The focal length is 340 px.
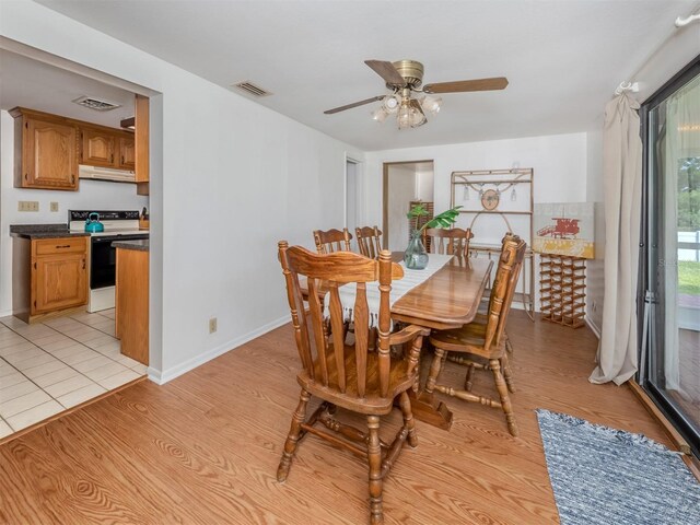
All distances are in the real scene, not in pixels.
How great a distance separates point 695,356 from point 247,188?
324 centimetres

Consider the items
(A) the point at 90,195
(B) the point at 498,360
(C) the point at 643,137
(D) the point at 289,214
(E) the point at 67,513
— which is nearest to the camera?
(E) the point at 67,513

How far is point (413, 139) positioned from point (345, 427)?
144 inches

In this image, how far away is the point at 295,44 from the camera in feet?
6.57

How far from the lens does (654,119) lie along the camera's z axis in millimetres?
2211

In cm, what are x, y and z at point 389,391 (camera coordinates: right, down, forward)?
(16, 52, 137)

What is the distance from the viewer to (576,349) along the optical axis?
3.01 meters

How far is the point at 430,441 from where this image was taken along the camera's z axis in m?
1.79

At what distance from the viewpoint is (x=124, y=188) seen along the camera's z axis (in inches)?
182

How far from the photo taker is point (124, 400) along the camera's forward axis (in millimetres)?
2145

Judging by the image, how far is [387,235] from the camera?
17.4ft

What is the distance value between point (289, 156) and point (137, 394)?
97.6 inches

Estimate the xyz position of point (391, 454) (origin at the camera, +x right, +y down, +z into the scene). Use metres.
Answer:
(0.18, 0.85, 1.49)

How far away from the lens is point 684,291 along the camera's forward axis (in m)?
1.88

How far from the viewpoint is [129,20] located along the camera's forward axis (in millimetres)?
1794

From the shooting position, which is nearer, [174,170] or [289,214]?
[174,170]

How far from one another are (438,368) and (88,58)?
8.65ft

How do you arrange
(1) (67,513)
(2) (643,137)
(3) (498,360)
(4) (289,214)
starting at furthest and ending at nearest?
(4) (289,214) → (2) (643,137) → (3) (498,360) → (1) (67,513)

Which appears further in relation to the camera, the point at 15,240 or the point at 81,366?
the point at 15,240

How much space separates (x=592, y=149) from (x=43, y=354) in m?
5.58

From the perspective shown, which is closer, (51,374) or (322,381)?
(322,381)

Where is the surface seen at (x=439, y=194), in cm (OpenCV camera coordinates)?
(123, -94, 467)

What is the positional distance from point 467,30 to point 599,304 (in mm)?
2816
